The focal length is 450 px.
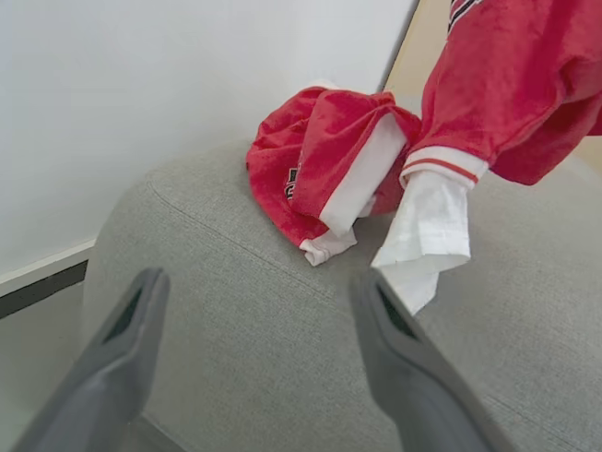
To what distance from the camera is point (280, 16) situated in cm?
87.3

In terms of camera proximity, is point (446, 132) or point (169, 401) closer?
point (446, 132)

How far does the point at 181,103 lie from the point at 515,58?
22.17 inches

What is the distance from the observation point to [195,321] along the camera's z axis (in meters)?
0.361

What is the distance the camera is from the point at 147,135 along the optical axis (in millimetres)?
696

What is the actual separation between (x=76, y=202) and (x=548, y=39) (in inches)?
23.05

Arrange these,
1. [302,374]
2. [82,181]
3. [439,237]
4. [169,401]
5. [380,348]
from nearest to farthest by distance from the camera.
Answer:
[380,348], [439,237], [302,374], [169,401], [82,181]

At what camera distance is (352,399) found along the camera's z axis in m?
0.322

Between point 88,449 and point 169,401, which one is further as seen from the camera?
point 169,401

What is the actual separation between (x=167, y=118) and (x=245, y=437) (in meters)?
0.531

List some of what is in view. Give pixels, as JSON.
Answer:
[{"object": "white band", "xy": [364, 176]}]

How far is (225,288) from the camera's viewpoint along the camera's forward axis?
35.5cm

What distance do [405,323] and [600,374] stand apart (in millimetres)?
329

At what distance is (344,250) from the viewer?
0.366 meters

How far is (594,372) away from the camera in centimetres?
33.6

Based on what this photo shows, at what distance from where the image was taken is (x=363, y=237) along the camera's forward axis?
38.2 centimetres

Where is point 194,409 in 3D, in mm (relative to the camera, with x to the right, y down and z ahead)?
(-94, 164, 386)

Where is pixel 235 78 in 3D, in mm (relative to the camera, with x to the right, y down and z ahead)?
(-121, -273, 835)
